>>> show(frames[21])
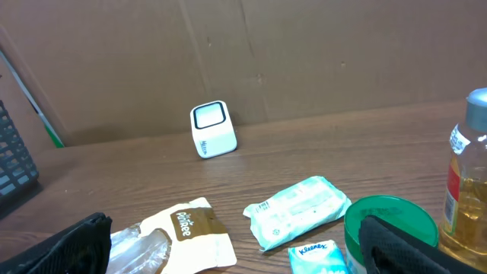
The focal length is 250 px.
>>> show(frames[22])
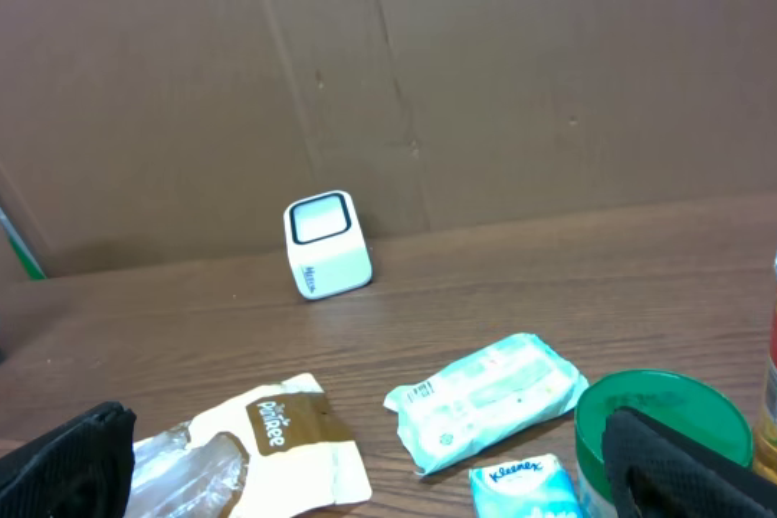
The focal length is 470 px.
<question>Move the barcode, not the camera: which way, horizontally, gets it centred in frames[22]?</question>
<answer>Left.</answer>
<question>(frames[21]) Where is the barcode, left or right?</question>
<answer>Right.</answer>
